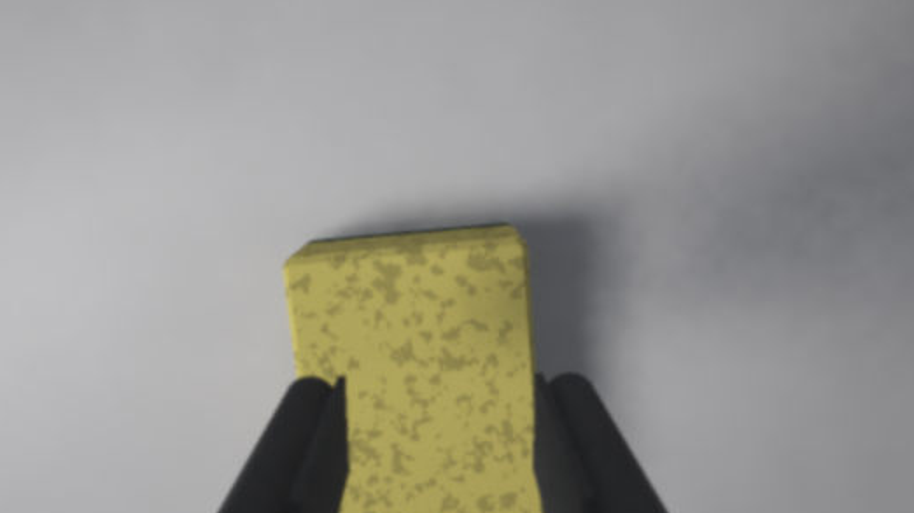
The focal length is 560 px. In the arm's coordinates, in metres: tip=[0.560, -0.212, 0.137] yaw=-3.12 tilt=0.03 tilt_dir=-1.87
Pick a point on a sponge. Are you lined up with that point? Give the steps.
Sponge: at (426, 403)
Going straight down, the gripper lands at: (438, 341)
Offset right in the image ≈ -0.004 m
Offset up in the image ≈ -0.019 m
Image right, in the arm's axes = (cos(yaw), sin(yaw)) = (cos(-3.12), sin(-3.12)) = (-1.000, -0.022)
Image up, in the arm's axes = (-sin(yaw), cos(yaw)) = (0.022, -1.000)
Move = offset right × image right + offset up × image up = -0.004 × (-1.000, -0.022) + (-0.019) × (0.022, -1.000) = (0.004, 0.019) m
Goal = tip + move = (0.560, -0.212) + (0.004, 0.019) = (0.564, -0.193) m
Length of the move = √(0.004² + 0.019²) = 0.019 m
Lined up (within 0.02 m)? 0.019 < 0.02, so yes
